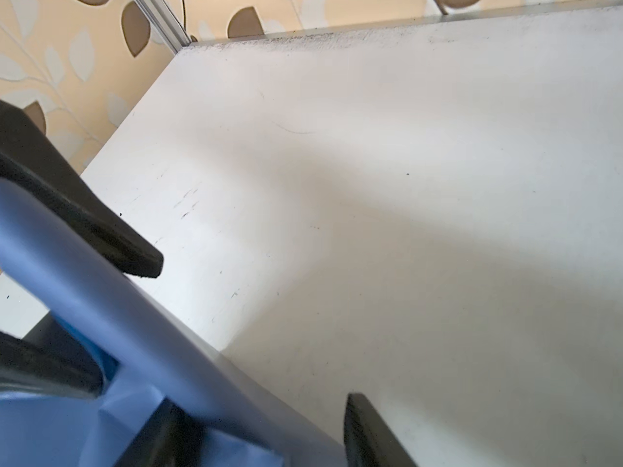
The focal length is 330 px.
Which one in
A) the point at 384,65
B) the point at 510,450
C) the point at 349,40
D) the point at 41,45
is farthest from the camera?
the point at 41,45

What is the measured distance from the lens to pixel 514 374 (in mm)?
185

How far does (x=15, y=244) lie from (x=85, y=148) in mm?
648

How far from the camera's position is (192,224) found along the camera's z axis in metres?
0.337

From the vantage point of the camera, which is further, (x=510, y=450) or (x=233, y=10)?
(x=233, y=10)

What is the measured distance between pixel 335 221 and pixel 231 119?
0.223m

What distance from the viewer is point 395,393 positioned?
0.650ft

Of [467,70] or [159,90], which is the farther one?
[159,90]

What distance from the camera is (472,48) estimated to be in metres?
0.304

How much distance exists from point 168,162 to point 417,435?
0.388 m

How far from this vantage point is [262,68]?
17.10 inches

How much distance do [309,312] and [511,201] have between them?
0.485 feet

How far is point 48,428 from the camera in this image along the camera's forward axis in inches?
4.08

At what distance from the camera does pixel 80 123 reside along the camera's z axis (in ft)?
1.812

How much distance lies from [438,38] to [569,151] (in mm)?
165

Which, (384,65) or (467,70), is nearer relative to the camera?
(467,70)

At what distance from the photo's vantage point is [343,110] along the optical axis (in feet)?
1.086

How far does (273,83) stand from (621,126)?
0.321 m

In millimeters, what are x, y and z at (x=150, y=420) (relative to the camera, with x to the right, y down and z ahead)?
(-40, 43, 76)

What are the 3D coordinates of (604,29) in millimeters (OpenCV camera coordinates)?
(208, -138, 264)

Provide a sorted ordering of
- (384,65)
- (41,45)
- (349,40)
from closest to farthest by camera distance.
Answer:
(384,65) < (349,40) < (41,45)

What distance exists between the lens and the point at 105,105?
1.902 feet

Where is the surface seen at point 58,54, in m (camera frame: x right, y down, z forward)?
(-0.435, -0.289, 0.498)
